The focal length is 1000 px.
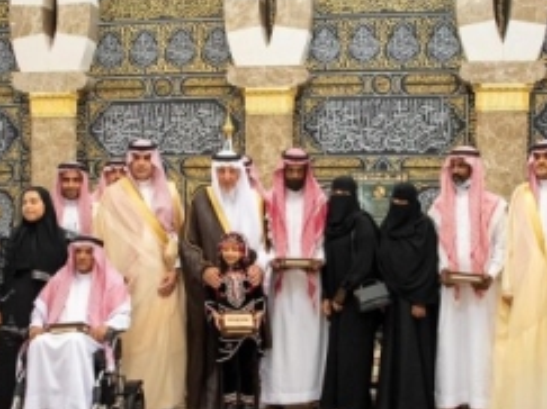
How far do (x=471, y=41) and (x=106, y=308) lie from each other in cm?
353

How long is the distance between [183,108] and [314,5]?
127cm

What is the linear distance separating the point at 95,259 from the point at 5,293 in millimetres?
546

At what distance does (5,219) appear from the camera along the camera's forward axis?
8046 mm

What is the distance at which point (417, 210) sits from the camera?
548 centimetres

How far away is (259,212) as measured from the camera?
18.7 ft

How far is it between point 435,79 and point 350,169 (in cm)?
91

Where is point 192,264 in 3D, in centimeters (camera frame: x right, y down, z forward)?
(-45, 33, 550)

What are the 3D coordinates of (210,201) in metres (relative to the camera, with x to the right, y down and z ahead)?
(-0.36, -0.02, 5.62)

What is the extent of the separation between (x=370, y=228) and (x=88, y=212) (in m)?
1.71

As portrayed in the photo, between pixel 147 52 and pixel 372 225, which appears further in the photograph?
pixel 147 52

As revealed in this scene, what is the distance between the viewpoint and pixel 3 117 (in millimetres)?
8065

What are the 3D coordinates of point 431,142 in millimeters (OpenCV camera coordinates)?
(1164, -455, 7398)

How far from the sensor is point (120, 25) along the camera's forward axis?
25.9 ft

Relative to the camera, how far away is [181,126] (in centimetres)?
774

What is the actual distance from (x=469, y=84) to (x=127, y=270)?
121 inches

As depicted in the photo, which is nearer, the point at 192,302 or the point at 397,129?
the point at 192,302

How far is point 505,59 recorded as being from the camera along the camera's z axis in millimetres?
7063

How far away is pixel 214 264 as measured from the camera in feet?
18.1

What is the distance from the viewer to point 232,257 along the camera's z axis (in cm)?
529

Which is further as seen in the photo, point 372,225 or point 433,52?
point 433,52
